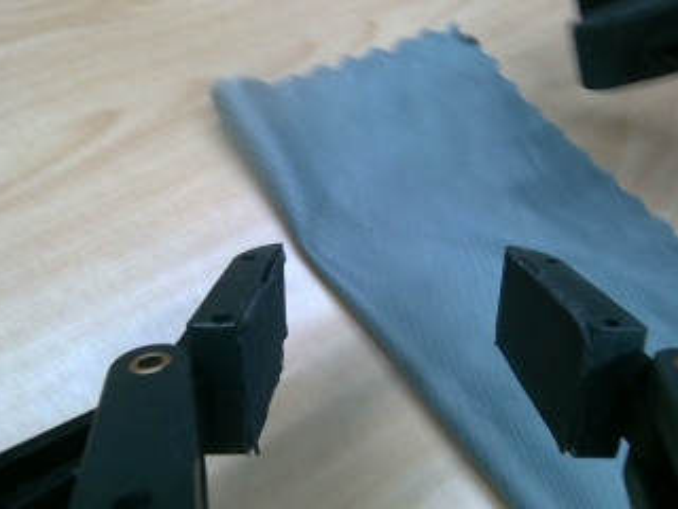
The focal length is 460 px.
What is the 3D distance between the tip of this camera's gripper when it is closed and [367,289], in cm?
3.0

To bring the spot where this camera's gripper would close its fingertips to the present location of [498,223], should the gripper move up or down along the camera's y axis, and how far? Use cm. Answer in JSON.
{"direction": "up", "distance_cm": 1.9}

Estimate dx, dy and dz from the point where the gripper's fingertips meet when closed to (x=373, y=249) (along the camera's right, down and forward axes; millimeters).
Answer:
(0, -9, 39)

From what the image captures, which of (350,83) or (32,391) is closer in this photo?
(32,391)

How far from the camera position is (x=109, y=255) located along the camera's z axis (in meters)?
0.141

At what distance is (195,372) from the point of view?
7.0cm

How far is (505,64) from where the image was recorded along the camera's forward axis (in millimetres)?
206

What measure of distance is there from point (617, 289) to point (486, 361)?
0.057m

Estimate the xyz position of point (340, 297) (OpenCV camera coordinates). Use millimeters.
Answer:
(0, 13, 143)

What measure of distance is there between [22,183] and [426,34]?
0.173 m

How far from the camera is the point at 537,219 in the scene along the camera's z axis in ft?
0.544

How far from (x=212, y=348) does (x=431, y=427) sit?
3.20 inches

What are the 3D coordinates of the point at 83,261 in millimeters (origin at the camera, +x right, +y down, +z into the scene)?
(-76, 2, 139)

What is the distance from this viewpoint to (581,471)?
12.6 centimetres

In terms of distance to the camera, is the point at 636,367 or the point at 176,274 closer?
the point at 636,367

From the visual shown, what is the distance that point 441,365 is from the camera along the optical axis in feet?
0.435

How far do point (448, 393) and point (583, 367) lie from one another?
0.066 meters

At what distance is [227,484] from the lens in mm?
116

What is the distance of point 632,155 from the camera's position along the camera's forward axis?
0.188 m

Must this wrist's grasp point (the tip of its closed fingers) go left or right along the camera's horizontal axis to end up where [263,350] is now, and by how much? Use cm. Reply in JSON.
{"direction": "left", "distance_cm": 2.5}

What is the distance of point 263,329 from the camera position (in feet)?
0.266

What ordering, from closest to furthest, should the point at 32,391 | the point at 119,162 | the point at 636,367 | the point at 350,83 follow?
the point at 636,367 < the point at 32,391 < the point at 119,162 < the point at 350,83

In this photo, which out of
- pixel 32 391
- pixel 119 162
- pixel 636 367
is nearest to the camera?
pixel 636 367

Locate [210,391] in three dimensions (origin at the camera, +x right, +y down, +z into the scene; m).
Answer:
(-0.020, 0.021, 0.071)

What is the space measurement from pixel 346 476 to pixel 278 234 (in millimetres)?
75

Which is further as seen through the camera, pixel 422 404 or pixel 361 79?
pixel 361 79

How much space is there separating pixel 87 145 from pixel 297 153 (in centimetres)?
7.2
